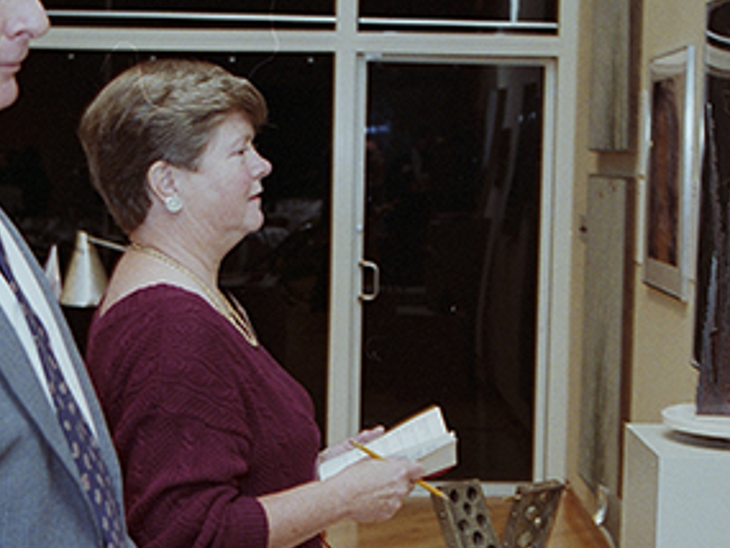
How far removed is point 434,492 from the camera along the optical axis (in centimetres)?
193

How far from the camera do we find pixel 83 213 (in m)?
6.59

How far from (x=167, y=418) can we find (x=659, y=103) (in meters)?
3.32

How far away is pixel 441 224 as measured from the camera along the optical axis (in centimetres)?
656

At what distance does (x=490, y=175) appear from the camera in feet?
21.5

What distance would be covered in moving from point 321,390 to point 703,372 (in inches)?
182

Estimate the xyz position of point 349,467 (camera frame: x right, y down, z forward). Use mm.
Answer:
(-22, 273, 1847)

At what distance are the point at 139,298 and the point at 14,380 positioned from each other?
0.58 metres

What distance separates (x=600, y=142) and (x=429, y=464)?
3.81 m

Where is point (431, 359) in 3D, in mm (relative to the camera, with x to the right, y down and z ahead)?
(334, 431, 6589)

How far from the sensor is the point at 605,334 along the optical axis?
5.44 meters

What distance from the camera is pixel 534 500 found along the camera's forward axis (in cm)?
207

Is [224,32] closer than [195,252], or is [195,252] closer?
[195,252]

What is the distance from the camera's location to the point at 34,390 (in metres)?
1.20

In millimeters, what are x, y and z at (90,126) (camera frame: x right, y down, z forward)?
(-390, -209, 1872)

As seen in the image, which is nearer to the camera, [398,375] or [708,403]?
[708,403]

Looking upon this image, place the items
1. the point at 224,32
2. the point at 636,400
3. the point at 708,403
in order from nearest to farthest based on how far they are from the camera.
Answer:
the point at 708,403
the point at 636,400
the point at 224,32

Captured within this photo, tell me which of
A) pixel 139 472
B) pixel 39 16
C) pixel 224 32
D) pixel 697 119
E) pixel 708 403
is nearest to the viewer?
pixel 39 16

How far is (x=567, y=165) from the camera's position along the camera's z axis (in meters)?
6.52

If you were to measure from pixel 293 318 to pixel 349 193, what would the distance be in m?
0.69

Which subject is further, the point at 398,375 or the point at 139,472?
the point at 398,375

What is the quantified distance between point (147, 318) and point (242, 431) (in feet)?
0.63

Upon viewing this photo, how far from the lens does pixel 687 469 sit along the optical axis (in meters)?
1.90
